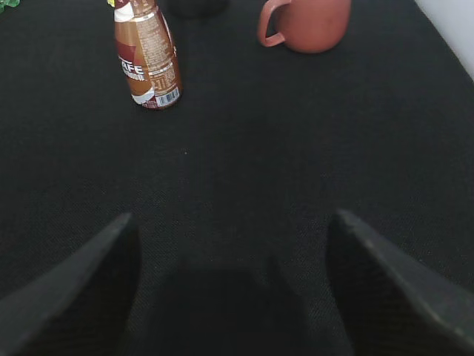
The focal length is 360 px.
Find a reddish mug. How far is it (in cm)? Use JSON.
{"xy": [307, 24], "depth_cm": 33.3}
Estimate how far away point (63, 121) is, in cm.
31.9
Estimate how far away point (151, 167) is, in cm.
28.3
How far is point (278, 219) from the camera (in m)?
0.251
